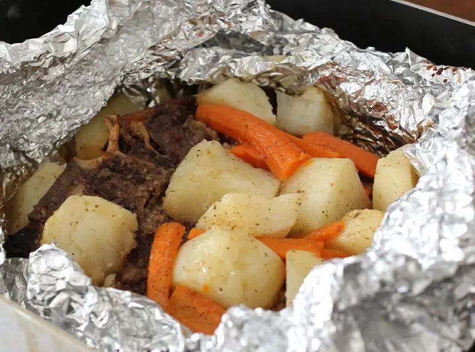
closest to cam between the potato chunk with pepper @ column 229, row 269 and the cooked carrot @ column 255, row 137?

the potato chunk with pepper

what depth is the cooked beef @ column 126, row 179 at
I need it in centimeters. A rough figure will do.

45 cm

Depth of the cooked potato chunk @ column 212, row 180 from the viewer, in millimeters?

435 mm

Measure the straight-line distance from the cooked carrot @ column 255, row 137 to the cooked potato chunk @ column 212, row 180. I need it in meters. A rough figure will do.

0.04 m

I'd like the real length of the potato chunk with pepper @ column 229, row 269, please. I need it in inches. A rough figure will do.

2 in

